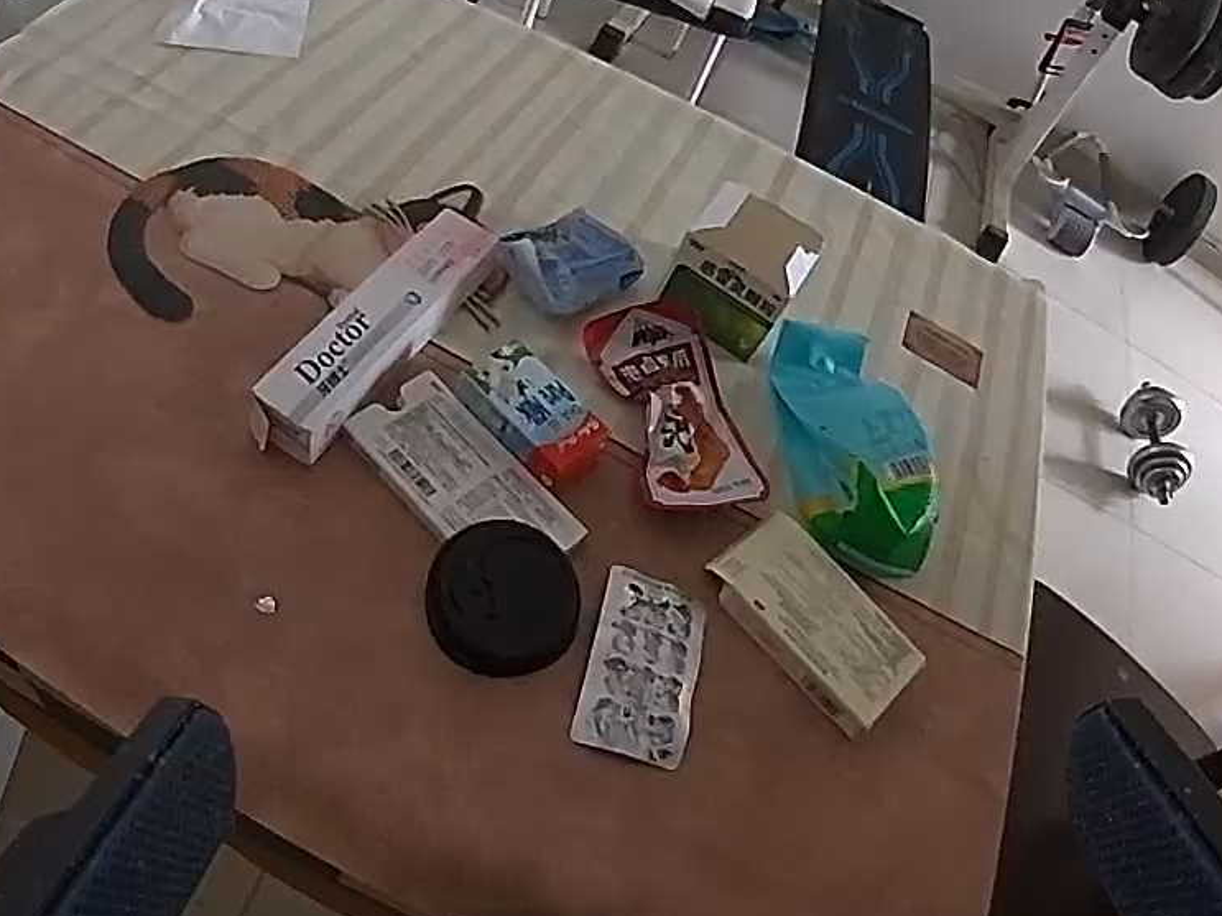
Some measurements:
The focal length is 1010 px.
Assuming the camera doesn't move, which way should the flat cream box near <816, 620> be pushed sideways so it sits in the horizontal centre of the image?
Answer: left
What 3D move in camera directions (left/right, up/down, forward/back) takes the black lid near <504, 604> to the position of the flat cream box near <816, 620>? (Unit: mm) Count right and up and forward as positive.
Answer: (+175, -20, +50)
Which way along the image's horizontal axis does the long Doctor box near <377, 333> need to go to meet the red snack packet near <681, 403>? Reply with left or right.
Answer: right
